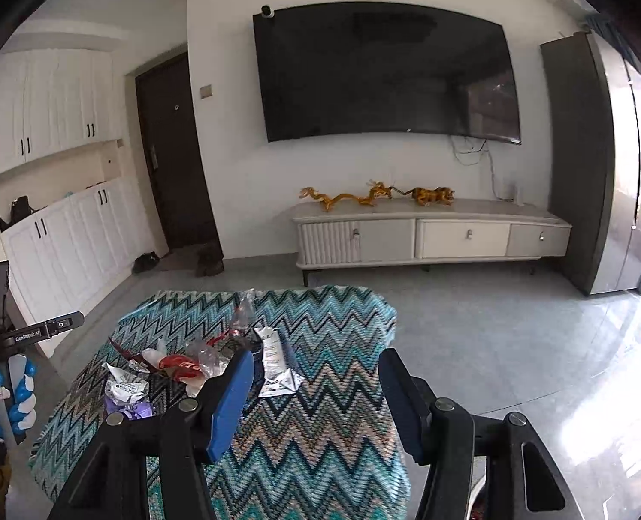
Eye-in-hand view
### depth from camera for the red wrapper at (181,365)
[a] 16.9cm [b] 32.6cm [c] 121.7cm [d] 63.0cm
b

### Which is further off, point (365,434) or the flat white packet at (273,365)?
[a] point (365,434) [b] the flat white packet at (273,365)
b

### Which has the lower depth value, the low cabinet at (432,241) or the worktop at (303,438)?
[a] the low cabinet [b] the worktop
b

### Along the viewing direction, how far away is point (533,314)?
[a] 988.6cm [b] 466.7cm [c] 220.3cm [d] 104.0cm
d

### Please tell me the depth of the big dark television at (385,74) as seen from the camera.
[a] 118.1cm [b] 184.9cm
a

